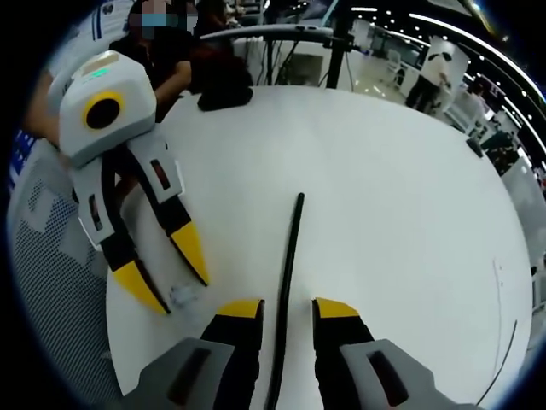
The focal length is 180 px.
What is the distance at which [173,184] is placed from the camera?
0.116 metres

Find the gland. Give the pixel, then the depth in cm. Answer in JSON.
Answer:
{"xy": [180, 296], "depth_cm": 12.0}

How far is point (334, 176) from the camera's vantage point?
0.649 feet

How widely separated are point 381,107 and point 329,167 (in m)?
0.292

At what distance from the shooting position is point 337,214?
0.567ft

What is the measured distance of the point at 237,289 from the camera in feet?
0.436

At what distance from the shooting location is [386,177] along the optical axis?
0.205 metres

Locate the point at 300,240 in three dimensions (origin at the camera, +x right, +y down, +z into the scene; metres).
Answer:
(0.017, 0.025, 0.158)

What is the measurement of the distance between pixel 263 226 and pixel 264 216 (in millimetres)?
11

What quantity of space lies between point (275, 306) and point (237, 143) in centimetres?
19.3

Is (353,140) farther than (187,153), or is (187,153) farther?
(353,140)

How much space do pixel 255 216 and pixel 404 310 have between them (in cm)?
17.4

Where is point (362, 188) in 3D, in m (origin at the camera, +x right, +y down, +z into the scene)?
(0.093, -0.028, 0.192)

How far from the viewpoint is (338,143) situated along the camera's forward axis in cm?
23.1

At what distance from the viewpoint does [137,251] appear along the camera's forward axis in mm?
139

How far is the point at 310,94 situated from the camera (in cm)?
31.2

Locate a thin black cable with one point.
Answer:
(289,256)

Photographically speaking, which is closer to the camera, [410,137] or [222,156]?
[222,156]

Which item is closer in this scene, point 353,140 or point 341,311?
point 341,311
